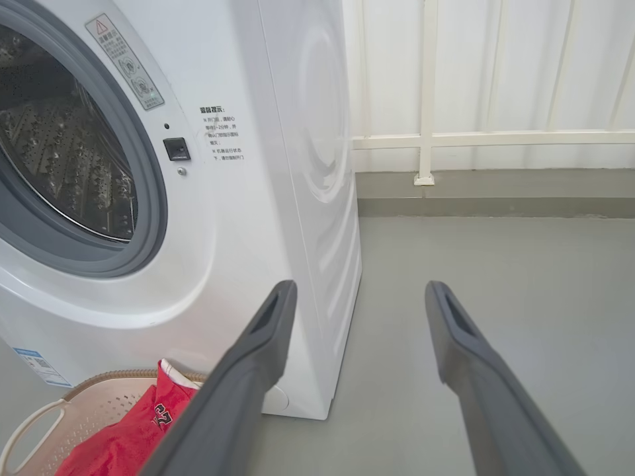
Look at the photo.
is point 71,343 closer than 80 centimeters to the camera Yes.
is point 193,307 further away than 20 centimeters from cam Yes.
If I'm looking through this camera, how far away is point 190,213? About 37.0 centimeters from the camera.
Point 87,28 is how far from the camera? Looks like 28.7 centimeters.
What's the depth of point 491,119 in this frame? Maybe 97.7 centimeters.
